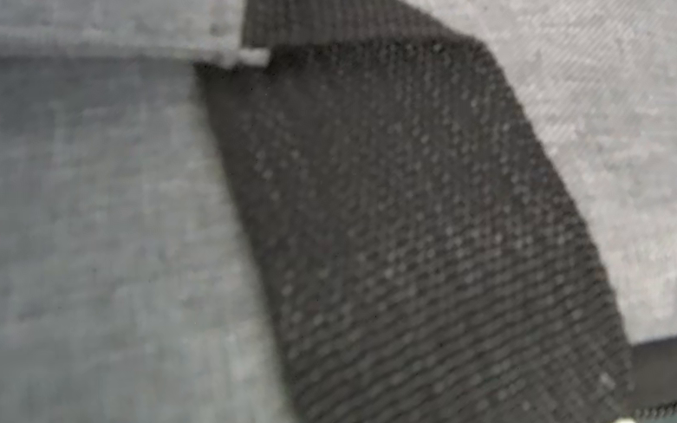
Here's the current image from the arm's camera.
Give me the depth of the spot at x=32, y=299.
Answer:
The depth is 6.7 cm.
Give me the depth of the spot at x=507, y=25.
Answer:
The depth is 7.8 cm.
Give me the depth of the spot at x=369, y=71.
Answer:
The depth is 7.8 cm.
Give me the depth of the spot at x=450, y=52.
Answer:
The depth is 8.4 cm.
Give me the depth of the spot at x=175, y=180.
Answer:
The depth is 7.2 cm.
Give me the depth of the spot at x=39, y=48.
Answer:
The depth is 7.5 cm.
